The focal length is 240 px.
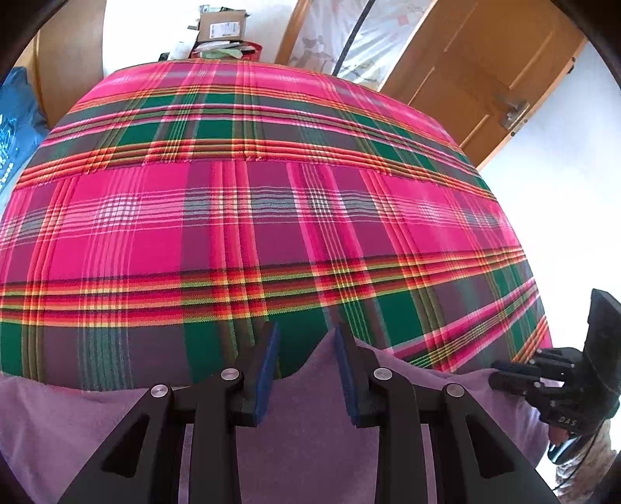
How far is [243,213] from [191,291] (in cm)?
6.4

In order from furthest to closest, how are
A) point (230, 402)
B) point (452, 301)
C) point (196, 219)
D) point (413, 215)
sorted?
point (413, 215), point (452, 301), point (196, 219), point (230, 402)

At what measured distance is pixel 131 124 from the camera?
6.16 inches

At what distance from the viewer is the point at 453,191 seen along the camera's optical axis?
0.291 meters

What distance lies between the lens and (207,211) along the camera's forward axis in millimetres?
146

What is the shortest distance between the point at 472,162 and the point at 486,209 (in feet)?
2.478

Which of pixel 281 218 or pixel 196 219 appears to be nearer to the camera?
pixel 196 219

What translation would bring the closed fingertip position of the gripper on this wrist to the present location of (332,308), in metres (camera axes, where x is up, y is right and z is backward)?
(0.009, 0.014, -0.016)

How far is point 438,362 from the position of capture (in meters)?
0.155

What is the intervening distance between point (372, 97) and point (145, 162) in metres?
0.427

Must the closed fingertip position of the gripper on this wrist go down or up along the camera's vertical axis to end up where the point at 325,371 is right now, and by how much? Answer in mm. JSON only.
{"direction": "down", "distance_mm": 22}

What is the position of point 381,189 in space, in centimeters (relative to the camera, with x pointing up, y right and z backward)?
(7.6, 7.1, -22.0)

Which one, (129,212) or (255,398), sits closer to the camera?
(255,398)

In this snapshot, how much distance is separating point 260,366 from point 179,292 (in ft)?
0.225

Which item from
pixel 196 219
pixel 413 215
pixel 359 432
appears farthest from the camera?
pixel 413 215

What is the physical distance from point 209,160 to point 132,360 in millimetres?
153

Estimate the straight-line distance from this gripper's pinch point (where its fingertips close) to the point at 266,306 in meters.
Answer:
0.027

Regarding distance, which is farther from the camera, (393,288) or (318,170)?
(318,170)

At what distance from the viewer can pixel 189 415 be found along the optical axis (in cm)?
6.1

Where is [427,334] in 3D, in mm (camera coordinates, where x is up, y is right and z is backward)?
(-52, 90, -162)

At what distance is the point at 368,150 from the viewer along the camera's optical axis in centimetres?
25.1

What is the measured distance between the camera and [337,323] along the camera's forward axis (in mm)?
143

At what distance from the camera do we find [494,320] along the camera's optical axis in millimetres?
201

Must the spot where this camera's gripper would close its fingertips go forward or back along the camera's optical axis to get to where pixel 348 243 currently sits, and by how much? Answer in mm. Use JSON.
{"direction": "forward", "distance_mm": 43}

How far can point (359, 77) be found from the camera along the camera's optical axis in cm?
125.4

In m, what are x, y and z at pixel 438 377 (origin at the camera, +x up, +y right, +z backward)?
(-0.080, 0.094, -0.142)

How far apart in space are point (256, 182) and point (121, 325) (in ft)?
0.446
